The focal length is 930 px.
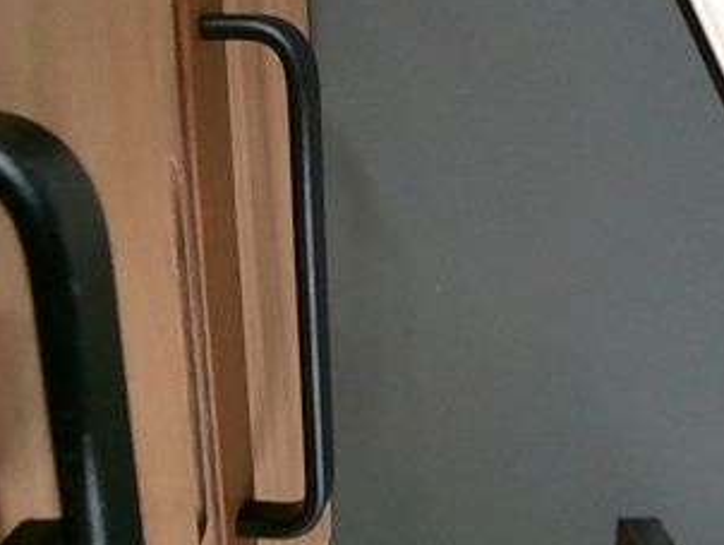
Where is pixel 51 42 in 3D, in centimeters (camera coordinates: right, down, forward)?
(-6.2, -4.6, 18.3)

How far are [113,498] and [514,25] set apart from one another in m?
0.281

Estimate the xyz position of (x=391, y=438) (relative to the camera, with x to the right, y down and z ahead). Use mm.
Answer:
(15, 78, 445)

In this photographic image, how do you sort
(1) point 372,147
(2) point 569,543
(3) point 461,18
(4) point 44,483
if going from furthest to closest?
(2) point 569,543, (1) point 372,147, (3) point 461,18, (4) point 44,483

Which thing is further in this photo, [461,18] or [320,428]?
[461,18]

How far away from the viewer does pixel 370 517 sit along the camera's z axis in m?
0.463

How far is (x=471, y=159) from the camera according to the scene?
15.39 inches

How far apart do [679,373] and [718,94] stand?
12.3 centimetres

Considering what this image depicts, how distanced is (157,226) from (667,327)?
0.809ft

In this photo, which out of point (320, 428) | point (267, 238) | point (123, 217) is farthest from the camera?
point (267, 238)

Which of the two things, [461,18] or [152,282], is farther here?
[461,18]

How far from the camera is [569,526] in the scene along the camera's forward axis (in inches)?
17.35

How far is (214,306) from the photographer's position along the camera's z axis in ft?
0.914

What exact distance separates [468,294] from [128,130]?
0.730 ft

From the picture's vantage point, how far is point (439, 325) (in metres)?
0.420

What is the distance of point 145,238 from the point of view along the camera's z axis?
0.230 meters

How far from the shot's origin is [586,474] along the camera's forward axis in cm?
43.0

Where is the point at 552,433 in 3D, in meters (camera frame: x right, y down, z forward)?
(0.088, 0.073, 0.426)

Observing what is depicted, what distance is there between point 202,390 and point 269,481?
0.087m

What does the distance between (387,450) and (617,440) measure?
0.353ft

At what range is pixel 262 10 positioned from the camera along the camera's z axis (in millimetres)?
319

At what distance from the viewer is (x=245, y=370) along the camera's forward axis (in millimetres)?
309

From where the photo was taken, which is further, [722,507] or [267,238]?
[722,507]
